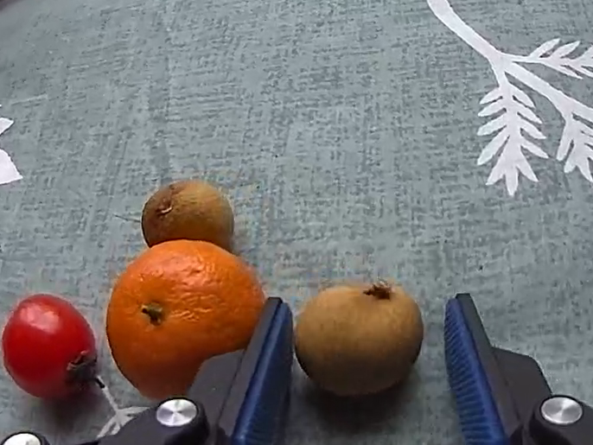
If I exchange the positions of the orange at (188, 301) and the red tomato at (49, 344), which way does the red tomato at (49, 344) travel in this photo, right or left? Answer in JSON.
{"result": "right"}
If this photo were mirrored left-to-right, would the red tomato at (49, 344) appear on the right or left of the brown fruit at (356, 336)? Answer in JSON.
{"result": "right"}
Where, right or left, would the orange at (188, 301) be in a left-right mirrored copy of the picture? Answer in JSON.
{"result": "right"}
